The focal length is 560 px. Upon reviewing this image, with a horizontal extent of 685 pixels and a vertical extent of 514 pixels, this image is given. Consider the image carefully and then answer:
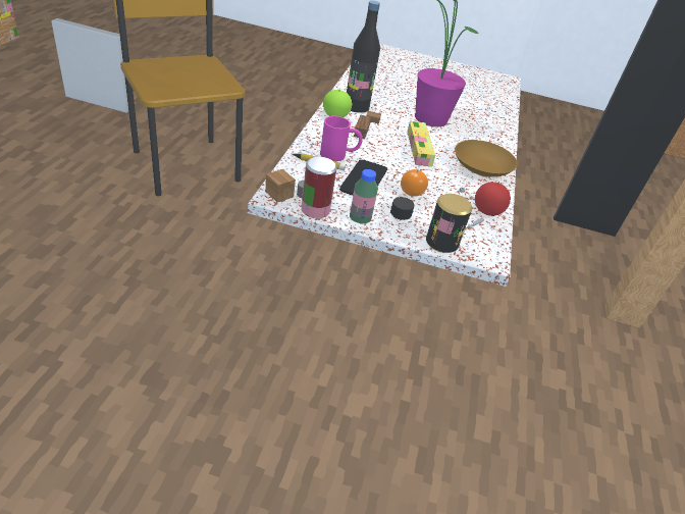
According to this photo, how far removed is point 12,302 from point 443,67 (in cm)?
164.0

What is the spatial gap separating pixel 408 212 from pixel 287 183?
0.913 ft

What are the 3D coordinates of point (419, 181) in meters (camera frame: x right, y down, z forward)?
(0.181, -0.179, 1.311)

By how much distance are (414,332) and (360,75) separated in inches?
38.75

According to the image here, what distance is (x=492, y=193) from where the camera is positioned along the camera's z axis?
128.5 centimetres

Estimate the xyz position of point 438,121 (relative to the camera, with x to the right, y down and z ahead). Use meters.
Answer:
(0.284, -0.398, 1.638)

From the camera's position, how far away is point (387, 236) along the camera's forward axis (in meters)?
1.22

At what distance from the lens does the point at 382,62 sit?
1.98 metres

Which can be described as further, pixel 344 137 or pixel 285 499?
pixel 285 499

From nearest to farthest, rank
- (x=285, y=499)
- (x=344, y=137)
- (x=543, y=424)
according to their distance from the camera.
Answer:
(x=344, y=137)
(x=285, y=499)
(x=543, y=424)

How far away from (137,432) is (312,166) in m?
1.02

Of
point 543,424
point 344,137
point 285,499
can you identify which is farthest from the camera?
point 543,424

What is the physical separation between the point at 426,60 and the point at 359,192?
107.3 cm

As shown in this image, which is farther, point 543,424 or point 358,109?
point 543,424

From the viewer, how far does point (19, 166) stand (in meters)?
2.54

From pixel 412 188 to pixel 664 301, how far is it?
1741mm

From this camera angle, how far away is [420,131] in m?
1.54

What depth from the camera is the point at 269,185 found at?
1.26 meters

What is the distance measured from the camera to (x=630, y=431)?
190.2 cm

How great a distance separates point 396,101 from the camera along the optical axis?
5.733 ft

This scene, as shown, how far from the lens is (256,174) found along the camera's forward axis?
276.4 centimetres

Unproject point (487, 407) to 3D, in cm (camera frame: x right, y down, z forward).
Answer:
(49.5, 51.1, 189.6)

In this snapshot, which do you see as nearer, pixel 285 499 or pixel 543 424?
pixel 285 499
